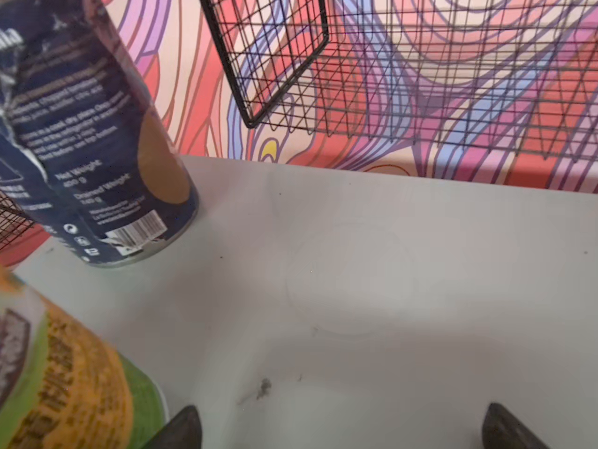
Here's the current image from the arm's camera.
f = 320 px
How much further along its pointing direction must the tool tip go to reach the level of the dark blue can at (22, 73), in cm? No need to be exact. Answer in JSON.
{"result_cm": 6}

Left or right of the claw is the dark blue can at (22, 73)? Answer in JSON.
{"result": "left"}

